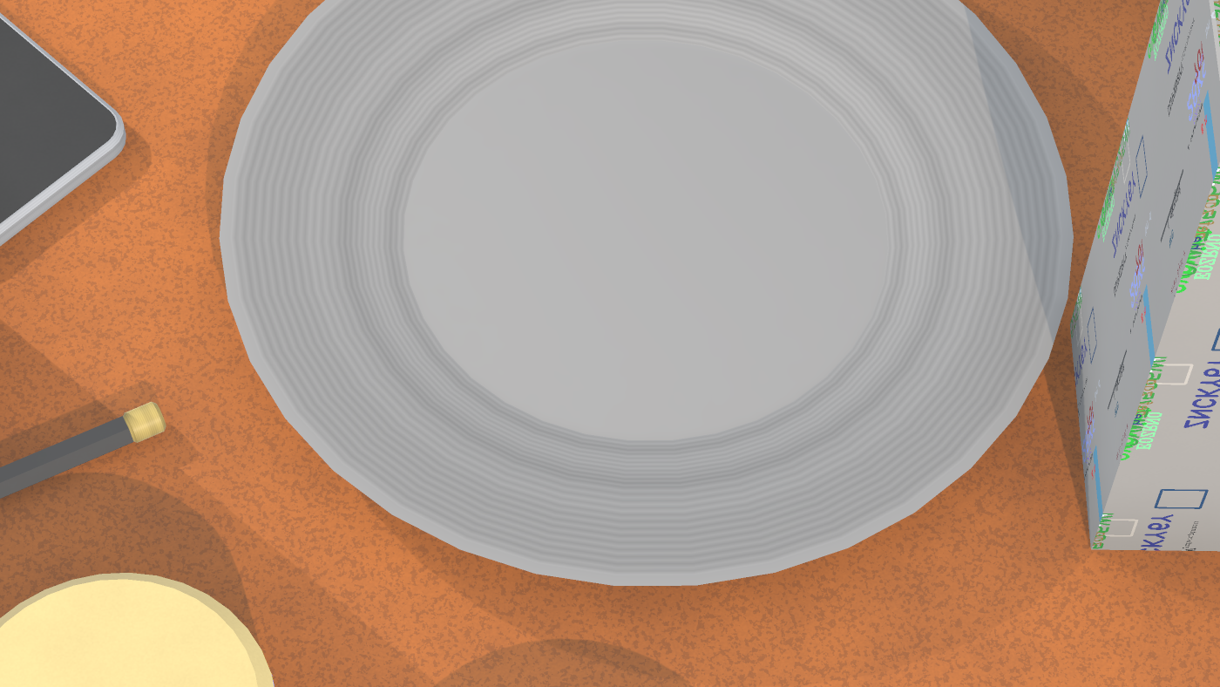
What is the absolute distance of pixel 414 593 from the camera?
2.552 ft

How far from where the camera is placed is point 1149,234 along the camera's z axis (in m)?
0.710

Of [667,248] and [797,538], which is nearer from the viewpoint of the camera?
[797,538]

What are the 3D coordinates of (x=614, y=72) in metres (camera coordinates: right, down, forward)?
(0.001, -0.083, 0.869)

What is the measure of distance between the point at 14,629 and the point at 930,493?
0.247 meters

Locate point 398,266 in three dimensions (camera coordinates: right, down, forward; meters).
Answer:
(-0.062, -0.022, 0.829)

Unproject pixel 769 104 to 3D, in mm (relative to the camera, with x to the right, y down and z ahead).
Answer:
(48, -73, 863)

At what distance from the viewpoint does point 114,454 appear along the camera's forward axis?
80.0 cm

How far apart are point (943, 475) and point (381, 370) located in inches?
6.31

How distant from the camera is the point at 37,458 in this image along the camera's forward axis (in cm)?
78.9

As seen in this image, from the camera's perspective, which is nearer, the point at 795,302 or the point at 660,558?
the point at 660,558

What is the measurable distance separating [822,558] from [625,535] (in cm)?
5.6

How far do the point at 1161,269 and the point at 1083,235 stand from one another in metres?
0.150

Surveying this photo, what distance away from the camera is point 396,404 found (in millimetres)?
797

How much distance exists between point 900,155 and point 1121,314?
12.4cm

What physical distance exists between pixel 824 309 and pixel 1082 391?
3.07 inches

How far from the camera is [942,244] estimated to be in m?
0.830

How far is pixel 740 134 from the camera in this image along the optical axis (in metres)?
0.857

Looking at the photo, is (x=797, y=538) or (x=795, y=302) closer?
(x=797, y=538)

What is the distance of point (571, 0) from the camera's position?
0.877 metres

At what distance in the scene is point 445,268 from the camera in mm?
830
